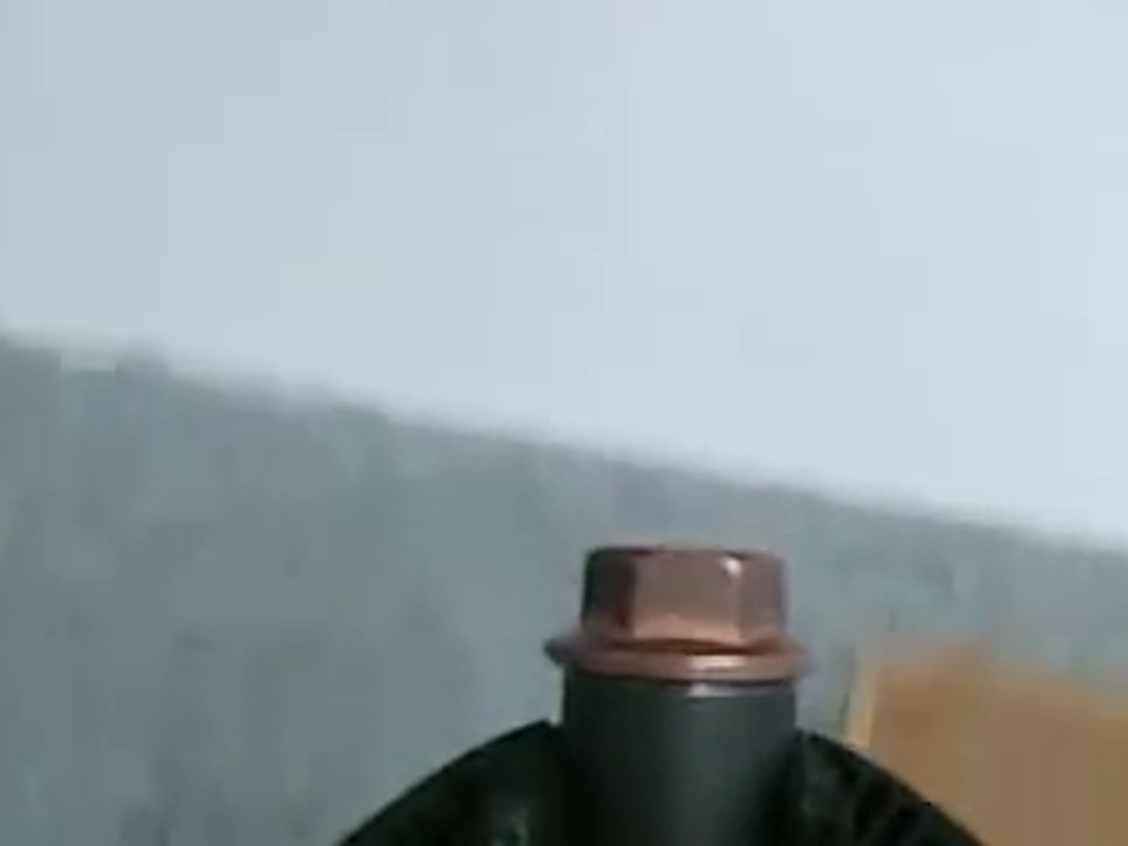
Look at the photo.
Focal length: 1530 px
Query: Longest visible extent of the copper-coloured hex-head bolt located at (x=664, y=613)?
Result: 1.6 centimeters
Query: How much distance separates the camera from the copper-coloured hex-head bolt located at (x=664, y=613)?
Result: 11.4 centimeters
